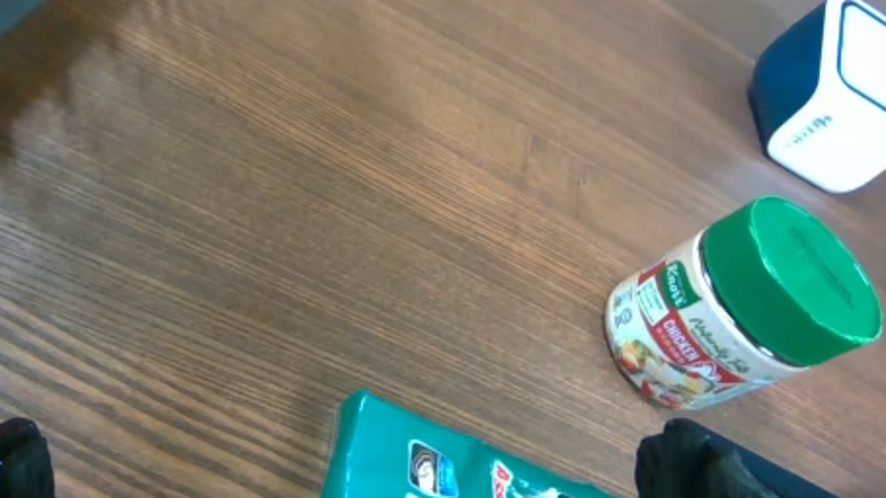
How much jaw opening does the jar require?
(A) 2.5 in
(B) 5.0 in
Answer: A
